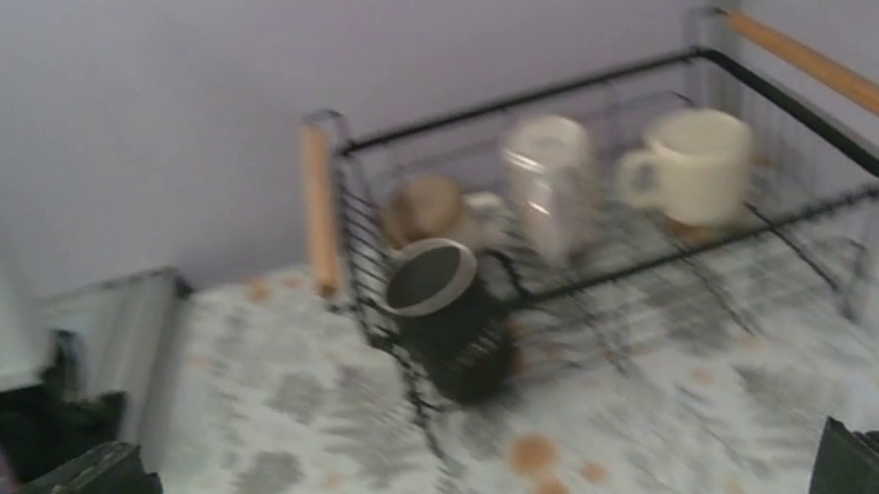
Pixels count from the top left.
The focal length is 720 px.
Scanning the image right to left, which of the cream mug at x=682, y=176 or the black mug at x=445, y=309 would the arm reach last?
The black mug
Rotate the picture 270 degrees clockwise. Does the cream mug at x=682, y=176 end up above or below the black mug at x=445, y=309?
Above
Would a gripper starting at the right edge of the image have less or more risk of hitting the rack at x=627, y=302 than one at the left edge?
More
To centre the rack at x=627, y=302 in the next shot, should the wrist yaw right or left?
Right
